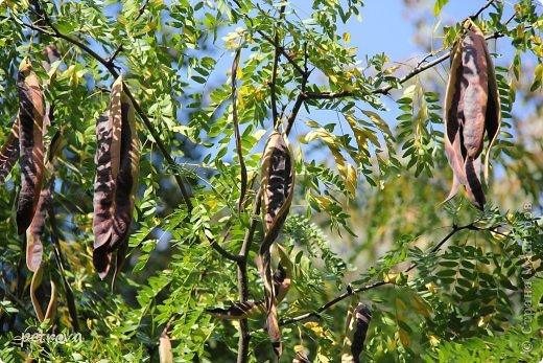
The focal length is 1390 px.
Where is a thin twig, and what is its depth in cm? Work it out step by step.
Location: (141, 115)
Edge pixels: (45, 15), (239, 257)
Size in the image = √((239 − 45)² + (257 − 15)²) = 310 px
Physical size ≈ 37.5 cm
Depth = focal length × physical size / size in the image = 1390 × 37.5 / 310 = 168.1 cm
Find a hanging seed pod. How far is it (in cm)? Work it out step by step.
Location: (274, 220)
Edge pixels: (276, 130), (276, 354)
Size in the image = 354 − 130 = 224 px
Physical size ≈ 25.5 cm
Depth = focal length × physical size / size in the image = 1390 × 25.5 / 224 = 158.2 cm
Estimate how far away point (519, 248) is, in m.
2.02
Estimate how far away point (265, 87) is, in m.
1.93
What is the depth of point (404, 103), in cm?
198.0
